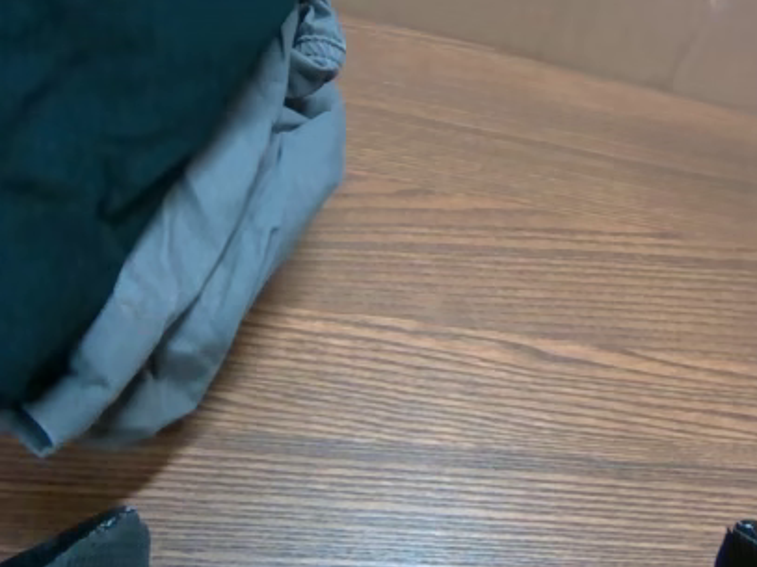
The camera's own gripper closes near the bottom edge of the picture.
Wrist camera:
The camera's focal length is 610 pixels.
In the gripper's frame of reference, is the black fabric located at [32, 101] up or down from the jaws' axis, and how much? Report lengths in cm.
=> Shift 5.8 cm up.
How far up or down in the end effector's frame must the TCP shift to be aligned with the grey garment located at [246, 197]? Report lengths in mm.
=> Shift 23 mm up.
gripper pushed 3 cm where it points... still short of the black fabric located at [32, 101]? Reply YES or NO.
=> YES
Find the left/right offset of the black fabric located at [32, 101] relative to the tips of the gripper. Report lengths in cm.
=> Around 9.6 cm left.
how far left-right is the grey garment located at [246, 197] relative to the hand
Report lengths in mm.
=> Looks like 63 mm left.
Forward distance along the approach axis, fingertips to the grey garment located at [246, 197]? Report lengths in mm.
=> About 129 mm.
